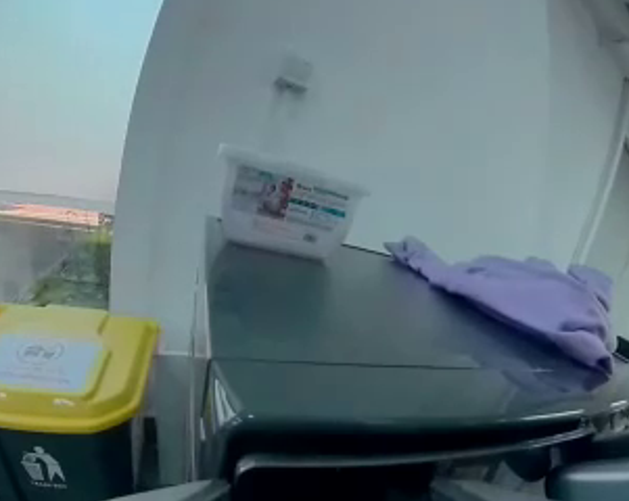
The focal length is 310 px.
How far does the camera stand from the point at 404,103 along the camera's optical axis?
958mm

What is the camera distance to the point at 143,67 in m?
0.671

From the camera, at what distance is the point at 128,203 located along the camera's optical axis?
721mm

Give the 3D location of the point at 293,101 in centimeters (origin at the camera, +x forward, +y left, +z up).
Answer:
(83.9, 5.6, 40.0)

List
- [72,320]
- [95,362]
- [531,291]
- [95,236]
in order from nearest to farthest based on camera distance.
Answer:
[531,291]
[95,362]
[72,320]
[95,236]

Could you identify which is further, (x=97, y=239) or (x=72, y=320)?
(x=97, y=239)

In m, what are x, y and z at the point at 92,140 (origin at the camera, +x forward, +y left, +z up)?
(0.880, 0.673, 0.368)

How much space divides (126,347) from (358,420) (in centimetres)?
63.2

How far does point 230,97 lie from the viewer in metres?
0.775

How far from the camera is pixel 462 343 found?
156 millimetres

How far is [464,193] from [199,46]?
0.962m

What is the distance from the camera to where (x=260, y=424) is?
8.4cm

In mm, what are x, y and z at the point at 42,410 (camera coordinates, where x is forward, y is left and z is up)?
(351, 421, -216)

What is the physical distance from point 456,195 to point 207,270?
1.097m

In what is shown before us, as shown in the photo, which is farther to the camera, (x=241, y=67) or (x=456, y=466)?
(x=241, y=67)

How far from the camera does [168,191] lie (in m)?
0.758

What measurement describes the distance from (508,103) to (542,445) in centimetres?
138.2

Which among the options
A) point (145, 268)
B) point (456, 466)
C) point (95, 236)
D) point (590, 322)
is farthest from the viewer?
point (95, 236)

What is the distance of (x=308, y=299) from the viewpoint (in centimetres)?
21.0

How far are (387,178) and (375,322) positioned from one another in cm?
86.3

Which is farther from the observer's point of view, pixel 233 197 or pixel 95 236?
pixel 95 236

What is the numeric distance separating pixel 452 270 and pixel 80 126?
1092mm

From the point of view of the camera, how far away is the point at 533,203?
1.316m
